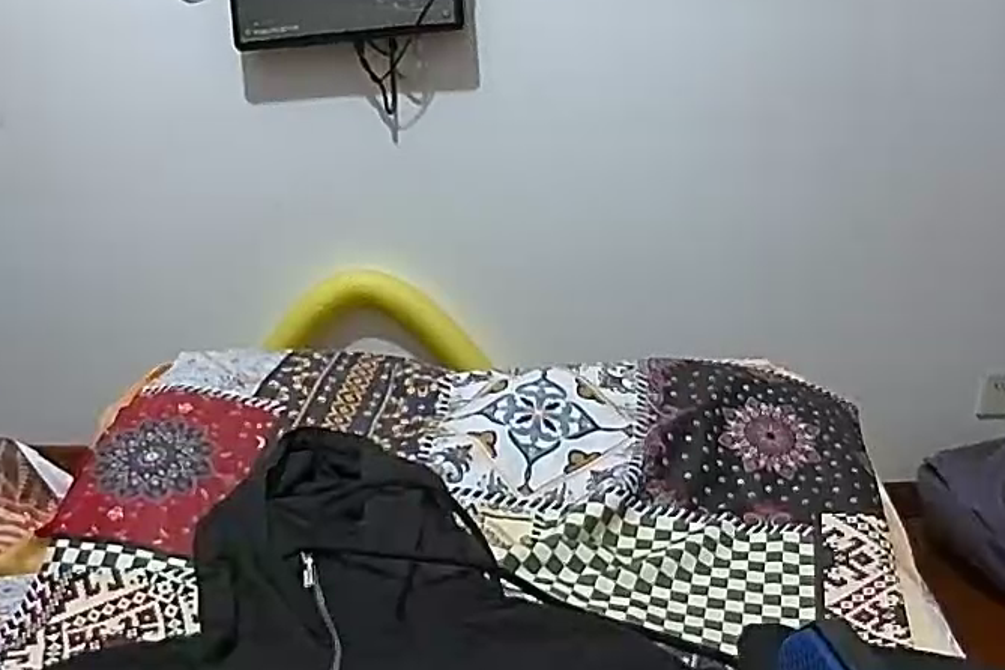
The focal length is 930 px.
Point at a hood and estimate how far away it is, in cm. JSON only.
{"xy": [335, 499], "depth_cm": 64.8}
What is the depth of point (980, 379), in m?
1.49
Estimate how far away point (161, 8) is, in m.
1.51
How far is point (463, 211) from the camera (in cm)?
155.4
